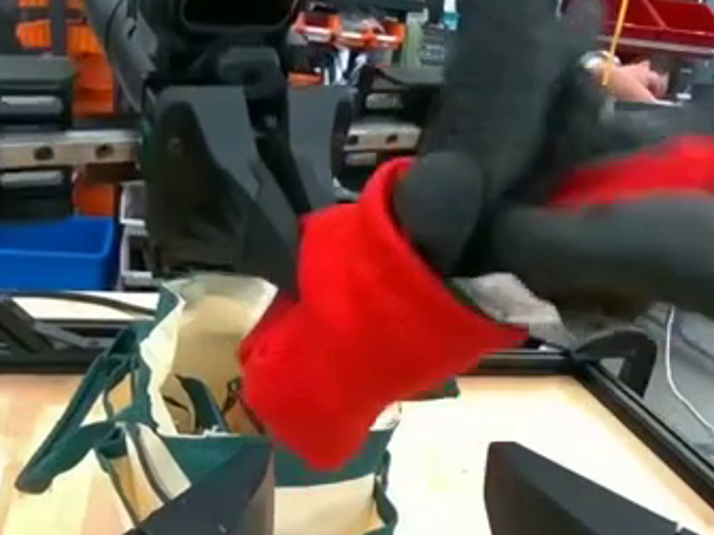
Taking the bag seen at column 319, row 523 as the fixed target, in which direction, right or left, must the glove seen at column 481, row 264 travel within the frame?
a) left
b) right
a
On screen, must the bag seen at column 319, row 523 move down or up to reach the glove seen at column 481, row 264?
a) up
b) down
a
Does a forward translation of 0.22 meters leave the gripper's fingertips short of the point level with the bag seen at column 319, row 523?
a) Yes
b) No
b
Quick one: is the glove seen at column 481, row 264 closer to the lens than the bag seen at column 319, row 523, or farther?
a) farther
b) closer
b
